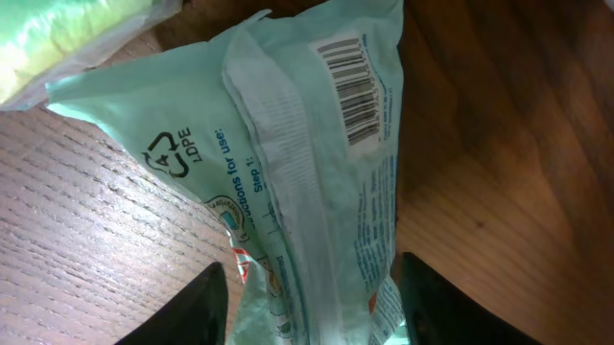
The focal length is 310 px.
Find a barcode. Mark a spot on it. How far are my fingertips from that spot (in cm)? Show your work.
Where the fingertips would meet: at (303, 285), depth ≈ 9.5 cm
Barcode: at (342, 53), depth ≈ 7.7 cm
Ahead = object depth - fingertip depth = 7.7 - 9.5 = -1.8 cm
Right of the fingertips ≈ 1.0 cm
Down from the fingertips ≈ -6.4 cm
Total distance = √(ahead² + right² + down²) = √((-1.8)² + 1.0² + (-6.4)²) = 6.7 cm
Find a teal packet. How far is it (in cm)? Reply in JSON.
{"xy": [254, 114], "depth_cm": 7.1}
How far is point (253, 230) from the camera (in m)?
0.080
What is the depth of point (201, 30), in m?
0.083
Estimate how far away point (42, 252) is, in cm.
9.7
